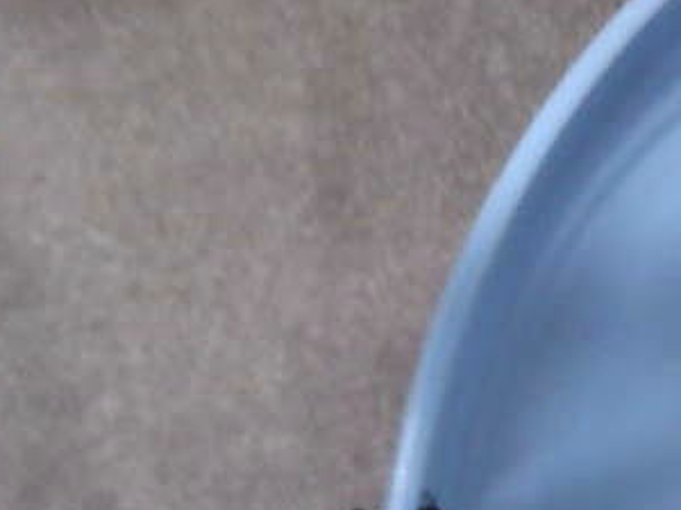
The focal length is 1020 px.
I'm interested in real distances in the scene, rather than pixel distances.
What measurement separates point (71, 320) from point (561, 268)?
0.254 feet

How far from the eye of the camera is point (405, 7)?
168mm

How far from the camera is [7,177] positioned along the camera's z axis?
0.166 meters

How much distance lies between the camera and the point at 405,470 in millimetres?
128

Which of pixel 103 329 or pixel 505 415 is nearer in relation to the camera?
pixel 505 415

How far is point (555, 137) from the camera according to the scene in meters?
0.139

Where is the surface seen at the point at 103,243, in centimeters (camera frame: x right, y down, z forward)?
(-3.8, -0.2, 16.5)

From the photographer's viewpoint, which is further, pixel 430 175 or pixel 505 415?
pixel 430 175

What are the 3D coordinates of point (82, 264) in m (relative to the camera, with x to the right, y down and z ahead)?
(-0.041, 0.002, 0.165)

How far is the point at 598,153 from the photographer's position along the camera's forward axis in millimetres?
143

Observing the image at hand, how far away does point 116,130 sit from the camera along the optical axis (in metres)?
0.166

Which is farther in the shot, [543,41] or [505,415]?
[543,41]

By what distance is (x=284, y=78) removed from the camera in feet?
0.547

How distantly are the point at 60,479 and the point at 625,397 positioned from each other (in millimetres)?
90

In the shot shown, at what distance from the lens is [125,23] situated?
16.8cm

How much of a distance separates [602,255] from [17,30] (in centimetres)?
9.8

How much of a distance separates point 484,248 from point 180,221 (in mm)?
53

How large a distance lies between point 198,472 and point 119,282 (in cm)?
3.3

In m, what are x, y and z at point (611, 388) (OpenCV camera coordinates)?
(0.041, 0.020, 0.152)

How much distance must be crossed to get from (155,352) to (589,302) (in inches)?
2.69

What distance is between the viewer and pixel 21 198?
0.545 feet
